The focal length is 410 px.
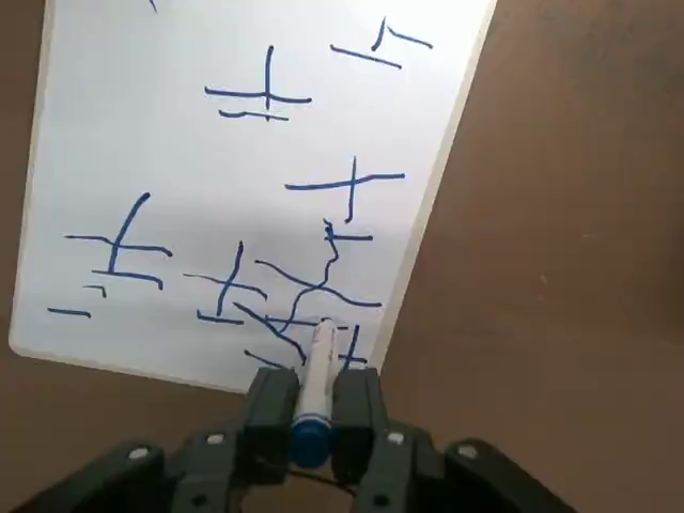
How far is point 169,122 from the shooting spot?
0.732 feet

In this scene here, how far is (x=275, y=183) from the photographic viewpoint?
23.8 centimetres

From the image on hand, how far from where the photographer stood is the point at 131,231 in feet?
0.77

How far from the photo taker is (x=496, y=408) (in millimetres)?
295

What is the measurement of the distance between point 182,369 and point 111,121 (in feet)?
0.49

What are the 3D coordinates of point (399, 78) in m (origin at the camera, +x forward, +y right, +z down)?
(0.232, 0.030, -0.103)

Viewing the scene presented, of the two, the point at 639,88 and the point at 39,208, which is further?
the point at 639,88

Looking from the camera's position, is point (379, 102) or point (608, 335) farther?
point (608, 335)

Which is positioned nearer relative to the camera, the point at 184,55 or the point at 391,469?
the point at 391,469

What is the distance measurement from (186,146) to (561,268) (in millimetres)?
246

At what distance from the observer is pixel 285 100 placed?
228mm

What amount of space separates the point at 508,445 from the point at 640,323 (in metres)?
0.13

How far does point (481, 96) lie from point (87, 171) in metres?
0.23

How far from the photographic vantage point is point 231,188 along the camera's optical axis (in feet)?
0.77

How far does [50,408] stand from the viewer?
0.837ft

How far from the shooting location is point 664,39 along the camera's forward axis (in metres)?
0.25

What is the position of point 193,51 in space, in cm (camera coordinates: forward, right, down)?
(21.6, -8.0, -11.0)

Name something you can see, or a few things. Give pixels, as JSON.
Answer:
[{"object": "blue pen", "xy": [320, 351]}]
